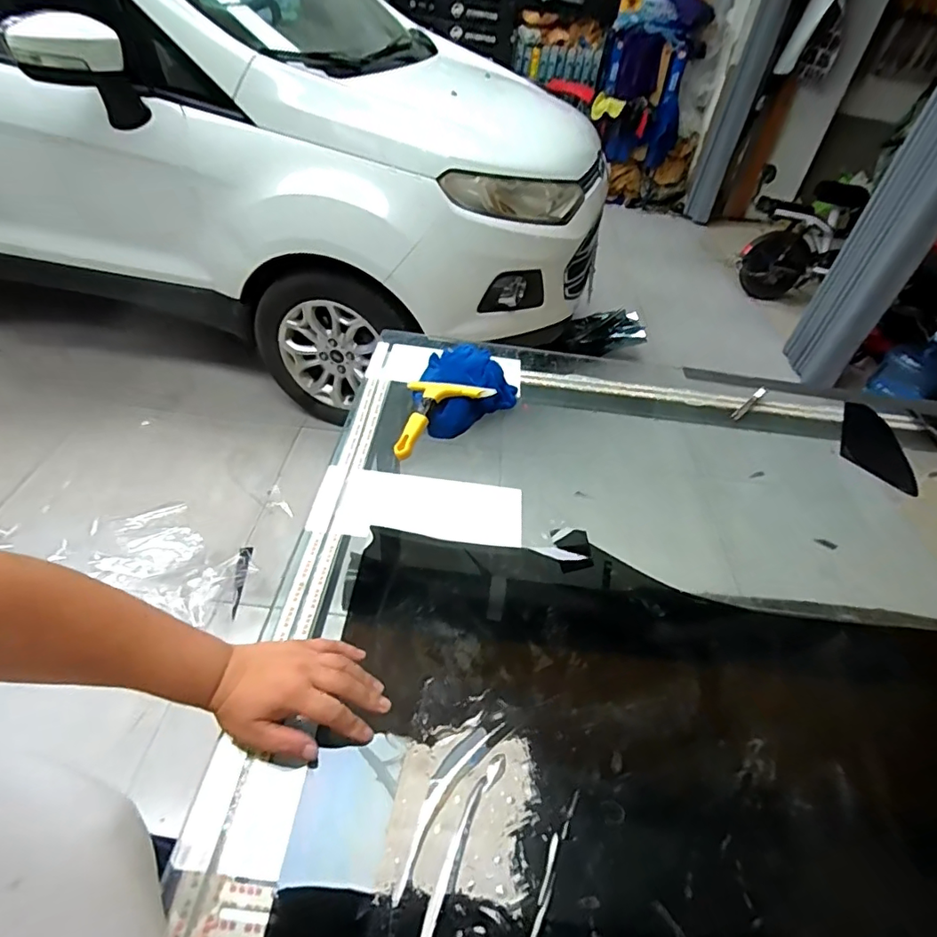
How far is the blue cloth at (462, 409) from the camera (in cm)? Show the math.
Opposite edges: (420, 380), (506, 380)
Physical size ≈ 13.4 cm
Size in the image = 506 - 420 = 86 px
Focal length ≈ 530 px
Depth = focal length · physical size / size in the image = 530 · 13.4 / 86 = 82.6 cm
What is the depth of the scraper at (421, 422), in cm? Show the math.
Opposite edges: (396, 459), (493, 389)
Physical size ≈ 16.8 cm
Size in the image = √((493 - 396)² + (459 - 389)²) = 120 px
Depth = focal length · physical size / size in the image = 530 · 16.8 / 120 = 74.2 cm
